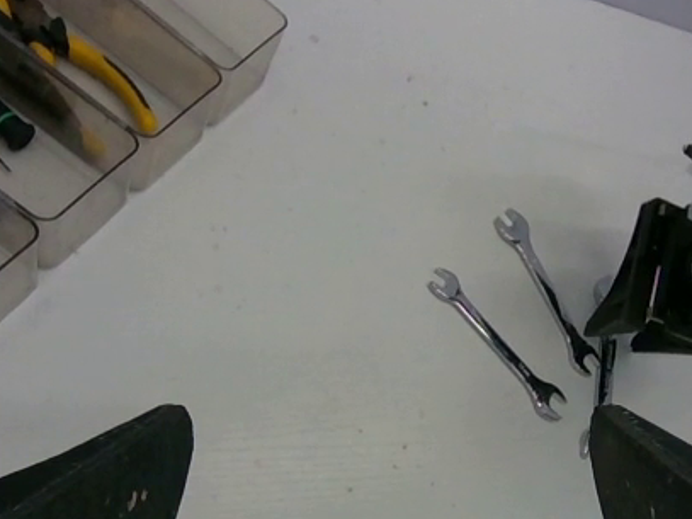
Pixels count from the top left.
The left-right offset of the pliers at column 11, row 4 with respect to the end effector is 0.254 m to the left.
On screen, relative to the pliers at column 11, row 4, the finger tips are lower.
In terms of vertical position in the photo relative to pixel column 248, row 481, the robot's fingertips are further up.
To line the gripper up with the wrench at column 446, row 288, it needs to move 0.031 m to the right.
